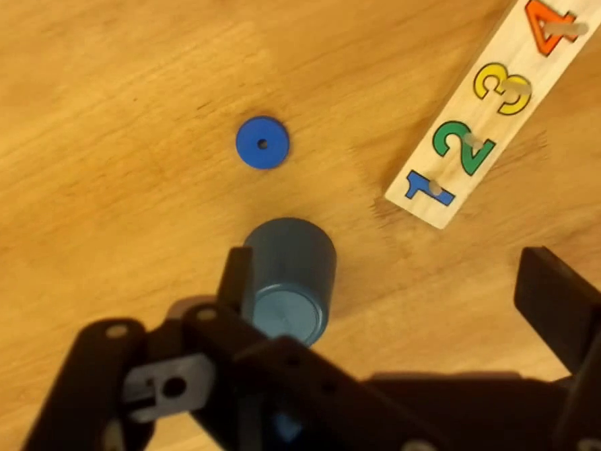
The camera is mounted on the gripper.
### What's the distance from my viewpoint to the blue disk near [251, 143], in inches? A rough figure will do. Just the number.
14

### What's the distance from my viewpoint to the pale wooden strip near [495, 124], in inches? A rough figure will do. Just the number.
14

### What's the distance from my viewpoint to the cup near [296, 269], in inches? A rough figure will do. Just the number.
13

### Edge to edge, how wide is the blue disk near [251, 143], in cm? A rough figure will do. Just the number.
4

